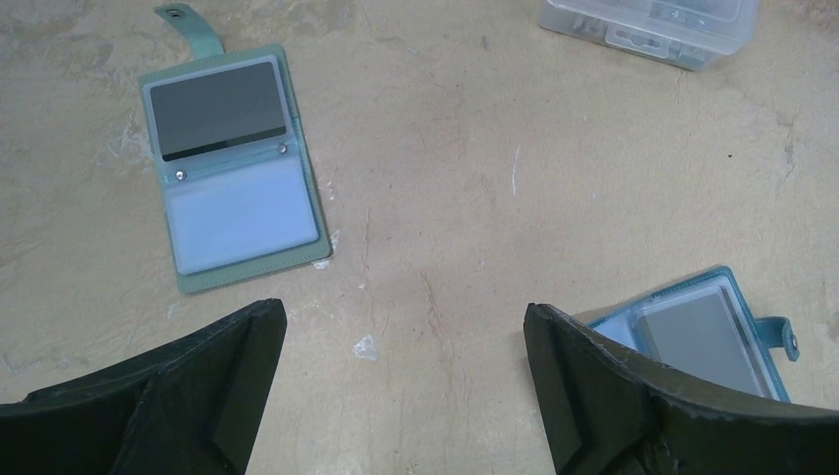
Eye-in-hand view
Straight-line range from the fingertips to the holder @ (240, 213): 19cm.
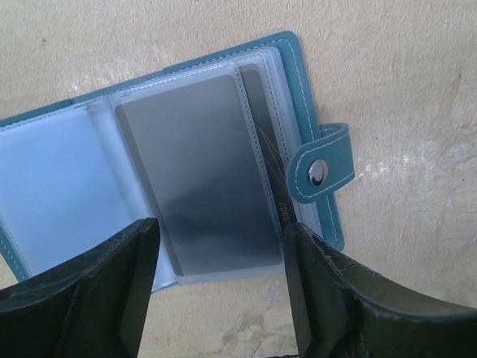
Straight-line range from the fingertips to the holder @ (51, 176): 9cm.
